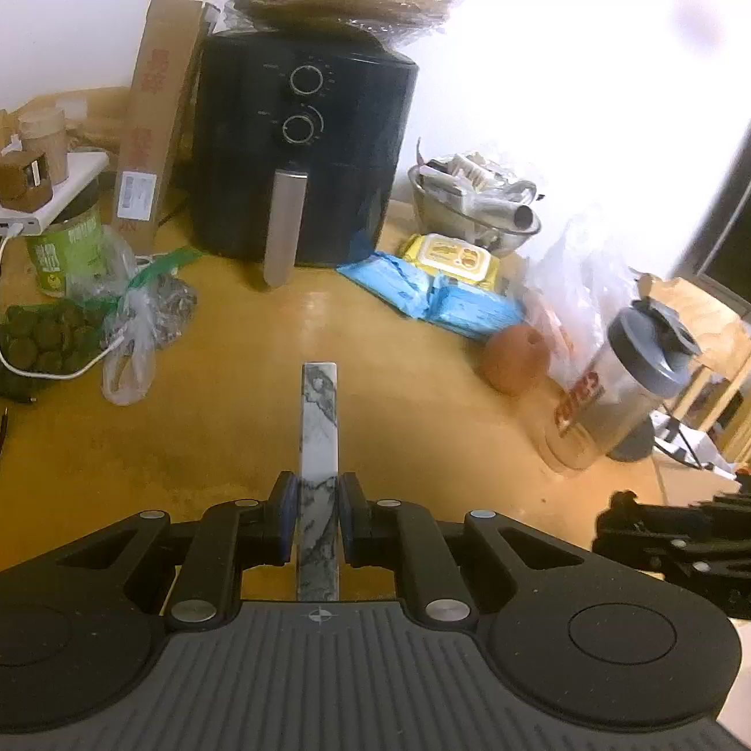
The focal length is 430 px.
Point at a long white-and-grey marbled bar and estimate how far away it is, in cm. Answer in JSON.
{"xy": [319, 416], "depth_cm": 15.3}
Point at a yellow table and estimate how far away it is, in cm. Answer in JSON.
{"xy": [219, 438], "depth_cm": 35.7}
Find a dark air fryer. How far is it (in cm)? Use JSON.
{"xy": [305, 144], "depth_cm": 39.2}
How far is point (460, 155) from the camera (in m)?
0.60
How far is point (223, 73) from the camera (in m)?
0.34
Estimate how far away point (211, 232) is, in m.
0.49
